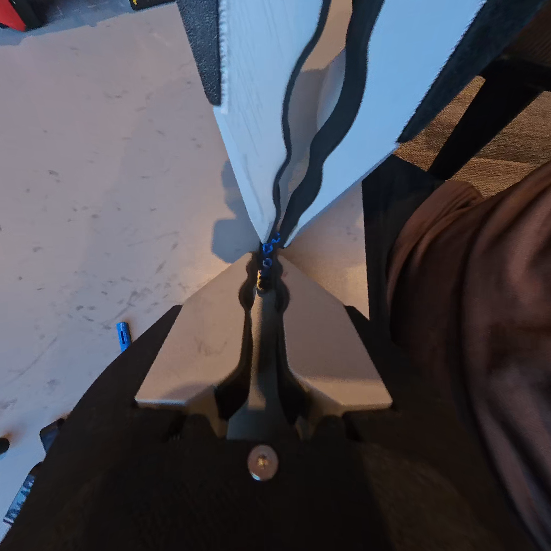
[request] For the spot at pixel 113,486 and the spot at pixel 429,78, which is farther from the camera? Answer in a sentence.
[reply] That's the spot at pixel 429,78.
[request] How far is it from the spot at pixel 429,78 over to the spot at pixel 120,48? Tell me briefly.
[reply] About 21.2 cm, straight-line.
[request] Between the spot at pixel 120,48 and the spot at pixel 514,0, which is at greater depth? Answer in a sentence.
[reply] I think the spot at pixel 120,48.
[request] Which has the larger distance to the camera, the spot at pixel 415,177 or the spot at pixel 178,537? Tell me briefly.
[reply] Looks like the spot at pixel 415,177.
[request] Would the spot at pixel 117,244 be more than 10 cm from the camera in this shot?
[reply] yes
